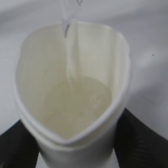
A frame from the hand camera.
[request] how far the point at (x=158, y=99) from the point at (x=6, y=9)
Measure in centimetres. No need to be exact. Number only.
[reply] 43
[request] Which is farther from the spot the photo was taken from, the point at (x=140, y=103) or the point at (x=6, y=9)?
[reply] point at (x=6, y=9)
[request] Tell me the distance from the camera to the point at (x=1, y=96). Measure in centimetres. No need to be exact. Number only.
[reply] 26
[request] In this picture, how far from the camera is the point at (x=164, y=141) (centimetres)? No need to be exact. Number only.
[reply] 8
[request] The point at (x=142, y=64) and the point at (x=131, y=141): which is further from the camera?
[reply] point at (x=142, y=64)
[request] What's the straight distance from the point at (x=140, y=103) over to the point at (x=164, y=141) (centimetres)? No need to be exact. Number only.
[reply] 14
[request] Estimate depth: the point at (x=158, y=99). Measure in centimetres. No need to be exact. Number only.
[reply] 21
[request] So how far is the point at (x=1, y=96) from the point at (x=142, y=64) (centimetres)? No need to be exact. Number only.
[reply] 21
